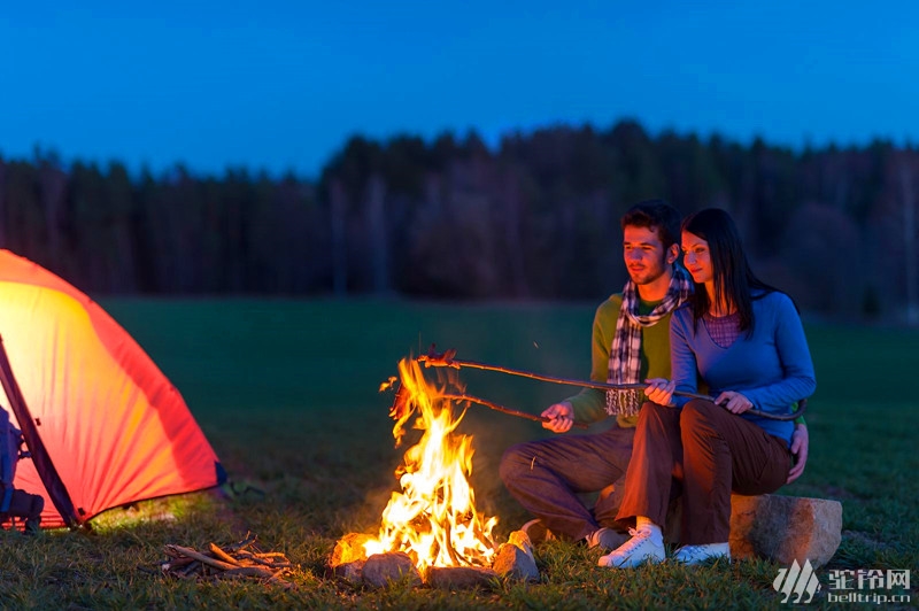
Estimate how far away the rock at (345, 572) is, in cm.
404.7
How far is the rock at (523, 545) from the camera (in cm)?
428.5
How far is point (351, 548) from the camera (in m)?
4.254
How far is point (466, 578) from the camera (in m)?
3.961
